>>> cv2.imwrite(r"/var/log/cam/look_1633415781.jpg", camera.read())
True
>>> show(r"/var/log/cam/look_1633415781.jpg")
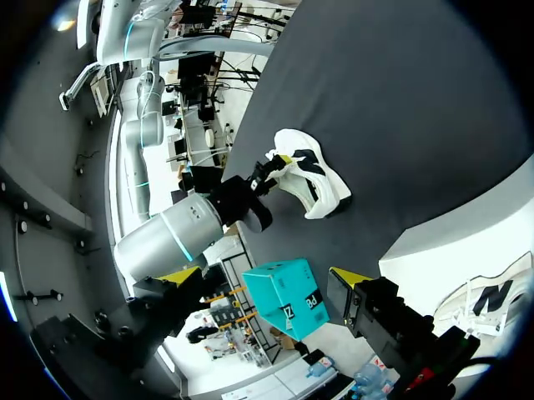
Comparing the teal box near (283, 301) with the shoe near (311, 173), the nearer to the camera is the shoe.
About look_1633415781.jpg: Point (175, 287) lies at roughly 7.2 centimetres from the camera.
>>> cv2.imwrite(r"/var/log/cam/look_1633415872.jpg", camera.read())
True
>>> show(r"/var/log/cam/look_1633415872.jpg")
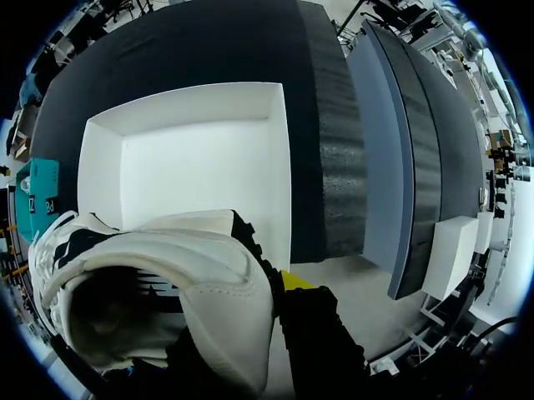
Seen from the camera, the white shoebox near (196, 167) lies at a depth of 34.0 centimetres.
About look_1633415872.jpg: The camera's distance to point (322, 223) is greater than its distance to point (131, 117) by 14.6 centimetres.
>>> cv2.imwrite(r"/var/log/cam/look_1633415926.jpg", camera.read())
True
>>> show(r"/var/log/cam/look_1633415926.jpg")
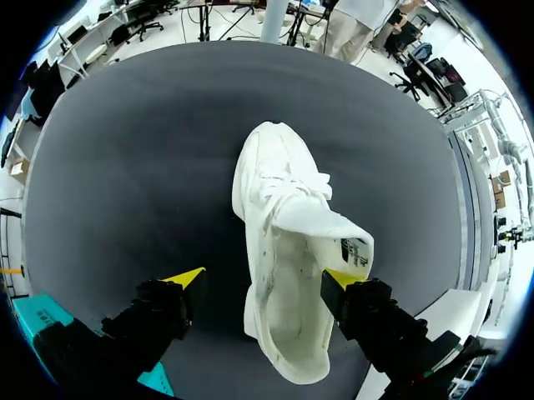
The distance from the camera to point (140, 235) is 19.5 centimetres.
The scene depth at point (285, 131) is 18.4 centimetres.
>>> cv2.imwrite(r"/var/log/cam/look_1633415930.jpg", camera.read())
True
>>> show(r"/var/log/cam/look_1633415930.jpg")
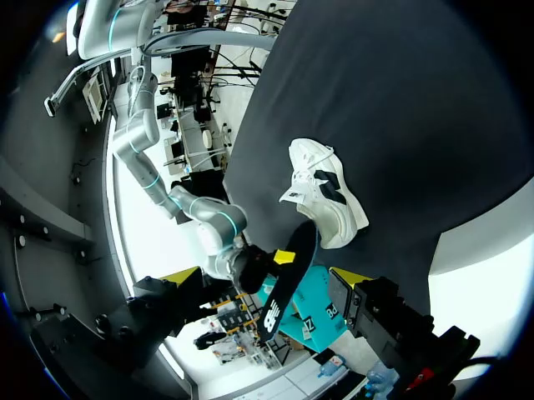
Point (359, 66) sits 23.9 centimetres from the camera.
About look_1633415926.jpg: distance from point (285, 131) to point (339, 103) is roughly 20.6 centimetres
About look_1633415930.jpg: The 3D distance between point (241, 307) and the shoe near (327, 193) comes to 287.6 centimetres.
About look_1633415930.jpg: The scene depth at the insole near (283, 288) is 29.1 centimetres.
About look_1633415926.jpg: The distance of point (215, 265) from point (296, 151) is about 16.4 centimetres.
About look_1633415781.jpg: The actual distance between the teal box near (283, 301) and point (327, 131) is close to 52.9 centimetres.
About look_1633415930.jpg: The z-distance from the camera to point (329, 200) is 34.9 centimetres.
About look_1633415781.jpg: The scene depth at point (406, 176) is 25.3 centimetres.
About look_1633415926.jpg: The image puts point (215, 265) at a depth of 20.5 centimetres.
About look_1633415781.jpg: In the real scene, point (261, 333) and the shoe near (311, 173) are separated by 394.6 centimetres, point to point.
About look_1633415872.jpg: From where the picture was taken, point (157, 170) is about 33.1 centimetres away.
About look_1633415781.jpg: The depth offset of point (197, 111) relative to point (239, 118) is 125.0 centimetres.
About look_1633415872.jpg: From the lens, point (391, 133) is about 49.5 centimetres away.
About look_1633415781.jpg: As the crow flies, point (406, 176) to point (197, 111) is 460.2 centimetres.
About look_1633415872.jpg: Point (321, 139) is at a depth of 37.2 centimetres.
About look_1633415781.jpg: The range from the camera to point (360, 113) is 29.9 centimetres.
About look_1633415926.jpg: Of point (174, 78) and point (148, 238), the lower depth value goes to point (148, 238).
